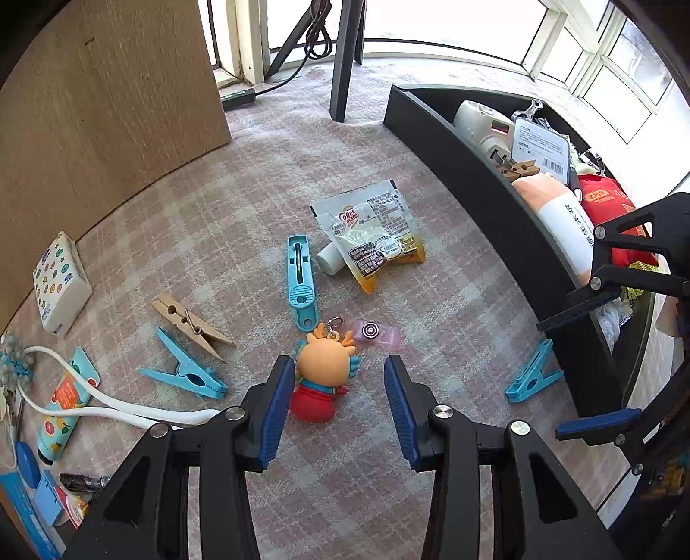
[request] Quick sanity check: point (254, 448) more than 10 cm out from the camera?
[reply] No
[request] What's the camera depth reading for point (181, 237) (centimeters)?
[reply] 15.7
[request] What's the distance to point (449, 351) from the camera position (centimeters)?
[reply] 14.5
